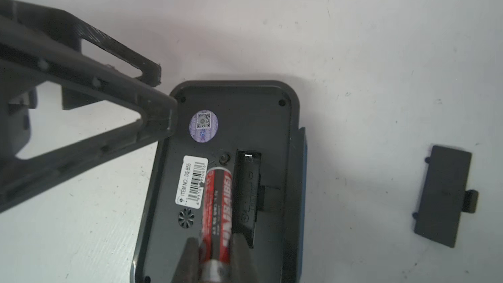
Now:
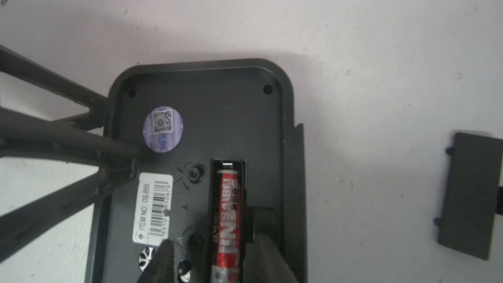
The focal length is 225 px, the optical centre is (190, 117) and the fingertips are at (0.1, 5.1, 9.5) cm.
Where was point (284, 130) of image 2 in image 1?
[291, 131]
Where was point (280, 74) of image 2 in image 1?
[291, 92]
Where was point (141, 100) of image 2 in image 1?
[189, 105]
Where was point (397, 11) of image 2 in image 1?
[389, 50]
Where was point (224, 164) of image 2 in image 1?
[246, 155]
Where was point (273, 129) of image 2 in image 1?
[283, 131]
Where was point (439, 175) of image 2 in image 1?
[418, 179]
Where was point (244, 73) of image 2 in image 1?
[265, 91]
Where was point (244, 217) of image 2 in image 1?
[258, 193]
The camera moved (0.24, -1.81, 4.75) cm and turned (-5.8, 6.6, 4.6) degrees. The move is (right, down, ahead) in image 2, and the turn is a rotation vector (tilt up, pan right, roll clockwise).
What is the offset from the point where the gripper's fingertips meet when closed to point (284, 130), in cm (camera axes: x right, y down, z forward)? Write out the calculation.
Same point in image 1: (291, 131)
Lens distortion: small
Without the rotation = (291, 131) rotated by (5.8, -6.6, -4.6) degrees = (261, 101)
Parallax in y = 101 - 130 = -29 px
Pixels from centre = 101 - 117 = -16 px
Depth = (focal length × move down - pixels from centre × move ahead) / parallax = (225 × (-1.81) - (-16) × 4.75) / (-29) = (-407.25 - (-76)) / (-29) = -331.25 / (-29) = 11.4 cm
Right of the camera = (x - centre x) × depth / focal length = (284 - 190) × 11.4 / 225 = 4.8 cm
Down from the camera = (y - centre y) × depth / focal length = (130 - 117) × 11.4 / 225 = 0.7 cm
From the fingertips = (right, down, depth) - fingertips = (4.8, 0.7, 11.4) - (0.1, 5.1, 9.5) = (4.7, -4.4, 1.9) cm
Between the fingers? no
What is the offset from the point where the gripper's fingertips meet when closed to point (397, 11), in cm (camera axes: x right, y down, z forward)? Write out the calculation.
Same point in image 1: (389, 50)
Lens distortion: small
Without the rotation = (389, 50) rotated by (5.8, -6.6, -4.6) degrees = (347, 17)
Parallax in x = 347 - 397 = -50 px
Pixels from centre = 347 - 190 = 157 px
Depth = (focal length × move right - pixels from centre × move ahead) / parallax = (225 × 0.24 - 157 × 4.75) / (-50) = (54 - 745.75) / (-50) = -691.75 / (-50) = 13.8 cm
Right of the camera ≈ 12.7 cm
Down from the camera ≈ -6.1 cm
From the fingertips = (right, down, depth) - fingertips = (12.7, -6.1, 13.8) - (0.1, 5.1, 9.5) = (12.6, -11.2, 4.3) cm
Between the fingers? no
